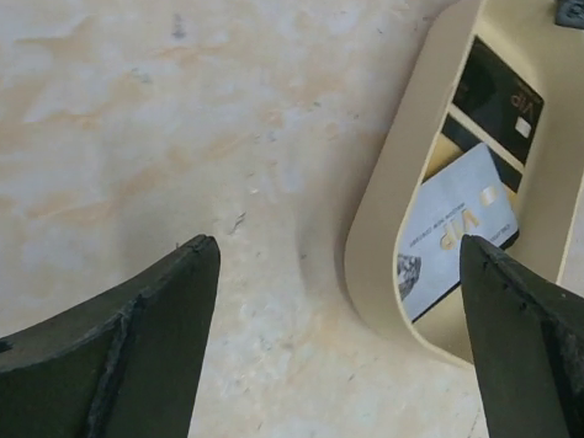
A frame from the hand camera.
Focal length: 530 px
Please estimate the fingertips' distance from the tan tray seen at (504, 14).
[1] 20 centimetres
[2] 32 centimetres
Answer: [1]
